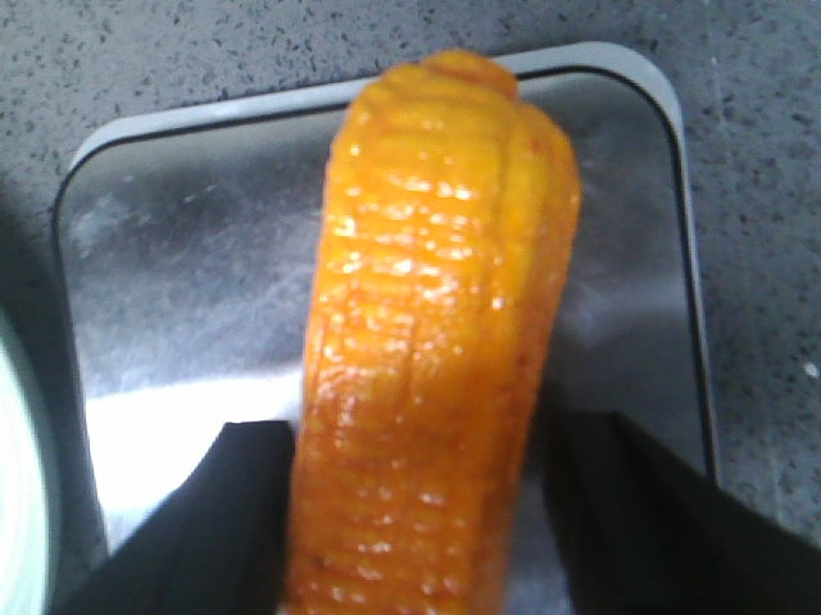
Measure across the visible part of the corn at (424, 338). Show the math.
Real size ≈ 3.6 cm
Endpoints: (308, 324), (545, 354)
Apparent size = √((545 - 308)² + (354 - 324)²) = 239 px
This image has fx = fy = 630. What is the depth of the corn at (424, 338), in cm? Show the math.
Distance from the camera = focal length × real size / apparent size = 630 × 3.6 / 239 = 9.5 cm
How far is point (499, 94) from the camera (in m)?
0.097
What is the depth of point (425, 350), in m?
0.088
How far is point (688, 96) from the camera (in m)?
0.160
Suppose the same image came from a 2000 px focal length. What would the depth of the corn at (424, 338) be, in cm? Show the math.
Distance from the camera = focal length × real size / apparent size = 2000 × 3.6 / 239 = 30.1 cm
